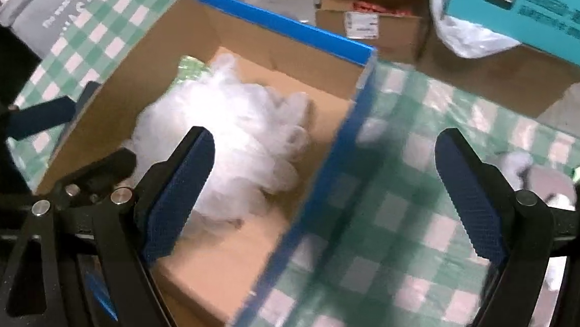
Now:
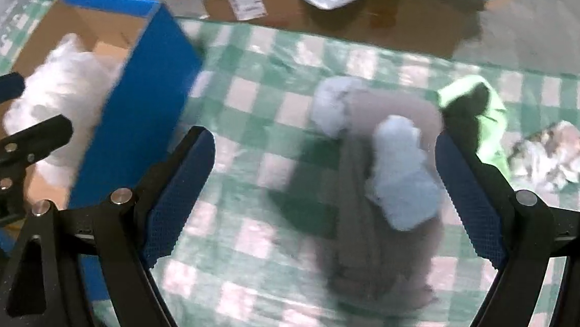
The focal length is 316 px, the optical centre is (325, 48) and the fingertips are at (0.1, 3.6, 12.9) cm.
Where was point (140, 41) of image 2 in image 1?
[361, 92]
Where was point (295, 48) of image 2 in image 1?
[469, 110]
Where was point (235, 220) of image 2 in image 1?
[398, 278]
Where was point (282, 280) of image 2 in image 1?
out of view
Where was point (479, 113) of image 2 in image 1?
out of view
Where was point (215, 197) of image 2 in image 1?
[382, 255]
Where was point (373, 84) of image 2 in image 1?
[530, 156]
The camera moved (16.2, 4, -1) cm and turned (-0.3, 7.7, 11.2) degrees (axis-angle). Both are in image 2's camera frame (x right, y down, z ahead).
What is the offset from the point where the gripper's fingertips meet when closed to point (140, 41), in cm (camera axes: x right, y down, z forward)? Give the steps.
In image 1: (361, 92)
Lens distortion: too large to triangulate
Estimated depth ≈ 24.3 cm
Right of the camera ≈ -16.3 cm
Down from the camera ≈ -0.7 cm
Offset = (right, down, depth) - fingertips = (-16.3, -0.7, 24.3) - (0.1, 3.6, 12.9) = (-16.4, -4.3, 11.4) cm
Between the fingers? no
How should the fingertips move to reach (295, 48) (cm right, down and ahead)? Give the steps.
In image 1: (469, 110)
Lens distortion: too large to triangulate
Estimated depth ≈ 35.3 cm
Right of the camera = (x - centre x) · depth / focal length = (295 - 325) · 35.3 / 316 = -3.4 cm
Down from the camera = (y - centre y) · depth / focal length = (48 - 48) · 35.3 / 316 = 0.0 cm
Offset = (right, down, depth) - fingertips = (-3.4, 0.0, 35.3) - (0.1, 3.6, 12.9) = (-3.5, -3.6, 22.4) cm
Between the fingers? no
